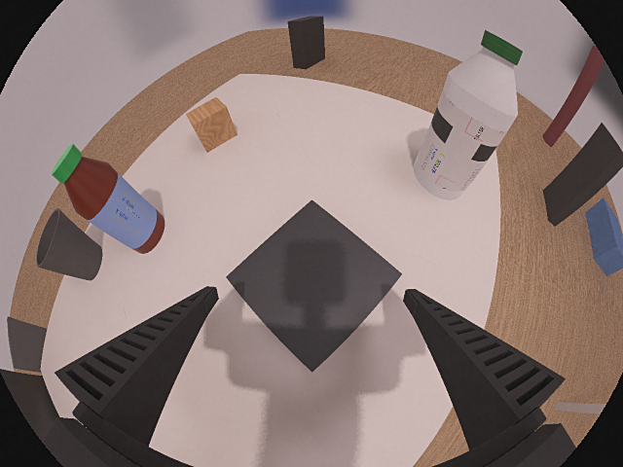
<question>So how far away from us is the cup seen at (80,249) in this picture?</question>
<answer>Approximately 13.9 centimetres.</answer>
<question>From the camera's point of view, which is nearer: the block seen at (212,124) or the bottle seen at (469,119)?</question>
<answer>The bottle.</answer>
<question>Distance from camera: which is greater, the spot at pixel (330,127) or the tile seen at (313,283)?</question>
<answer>The spot at pixel (330,127).</answer>
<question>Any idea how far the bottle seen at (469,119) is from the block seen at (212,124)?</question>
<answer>Approximately 25.2 centimetres.</answer>
